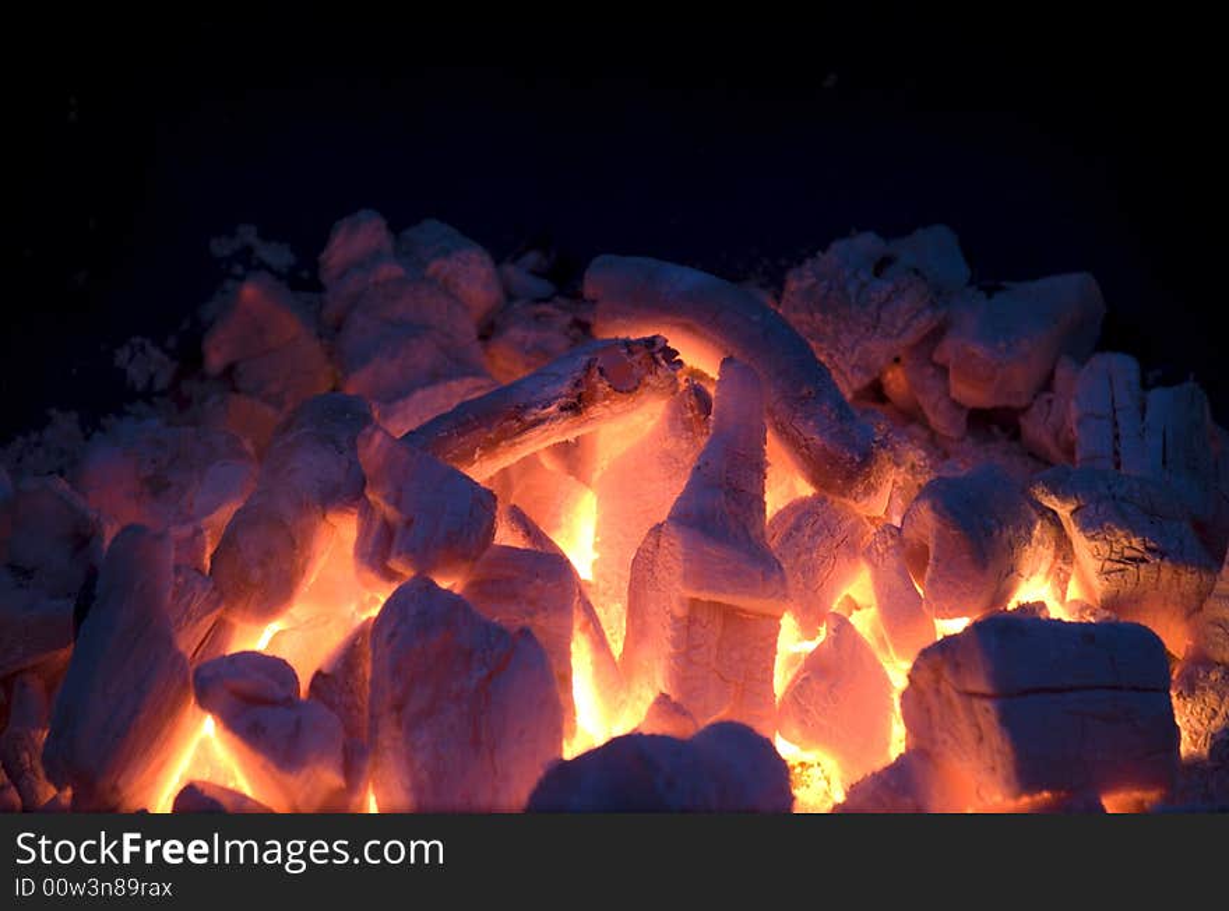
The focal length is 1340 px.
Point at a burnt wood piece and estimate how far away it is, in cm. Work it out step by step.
Pixel: (711, 579)
Endpoints: (697, 721), (736, 361)
Span in pixels = sqrt((736 - 697)^2 + (721 - 361)^2) = 362 px
True span ≈ 12.0 cm
Depth = focal length * true span / span in pixels = 1340 * 12.0 / 362 = 44.4 cm
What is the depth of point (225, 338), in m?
0.576
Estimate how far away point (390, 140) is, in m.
0.639
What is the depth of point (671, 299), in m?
0.525
